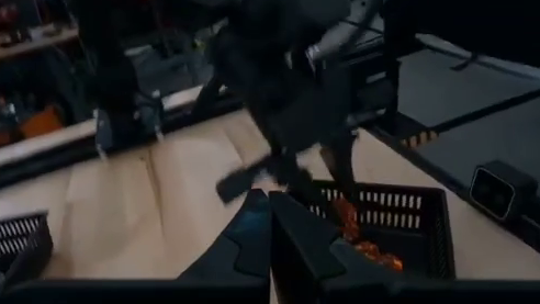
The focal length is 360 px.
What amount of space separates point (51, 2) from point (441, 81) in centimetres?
292.1

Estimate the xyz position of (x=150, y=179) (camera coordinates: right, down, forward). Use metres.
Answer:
(-0.189, 0.044, 0.552)

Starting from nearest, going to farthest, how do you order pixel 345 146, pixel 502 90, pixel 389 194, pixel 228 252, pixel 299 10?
pixel 228 252 → pixel 299 10 → pixel 345 146 → pixel 389 194 → pixel 502 90

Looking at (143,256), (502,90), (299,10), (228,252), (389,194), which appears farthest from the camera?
(502,90)

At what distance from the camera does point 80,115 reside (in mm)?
2843

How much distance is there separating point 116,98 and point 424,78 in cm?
265.8

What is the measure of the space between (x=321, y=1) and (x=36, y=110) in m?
2.805

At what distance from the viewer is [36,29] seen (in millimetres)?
2627

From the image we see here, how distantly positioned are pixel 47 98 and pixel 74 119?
257mm

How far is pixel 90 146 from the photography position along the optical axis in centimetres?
65.5

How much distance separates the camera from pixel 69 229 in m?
0.477

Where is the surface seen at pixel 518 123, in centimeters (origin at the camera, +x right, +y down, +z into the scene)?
(139.7, -16.1, 208.9)

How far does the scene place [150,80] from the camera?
2.933m

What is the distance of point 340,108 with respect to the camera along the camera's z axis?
298 millimetres

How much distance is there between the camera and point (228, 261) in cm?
6.3

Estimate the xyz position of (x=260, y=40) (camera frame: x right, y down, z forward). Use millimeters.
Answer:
(-8, -88, 279)

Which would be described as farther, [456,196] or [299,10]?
[456,196]

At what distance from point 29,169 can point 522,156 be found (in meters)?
2.092

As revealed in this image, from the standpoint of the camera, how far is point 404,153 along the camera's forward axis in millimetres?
506

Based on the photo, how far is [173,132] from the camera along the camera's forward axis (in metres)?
0.677

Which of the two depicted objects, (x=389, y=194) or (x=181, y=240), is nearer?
(x=389, y=194)

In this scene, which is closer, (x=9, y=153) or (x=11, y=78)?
(x=9, y=153)

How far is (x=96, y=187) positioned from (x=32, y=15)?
2.842 meters
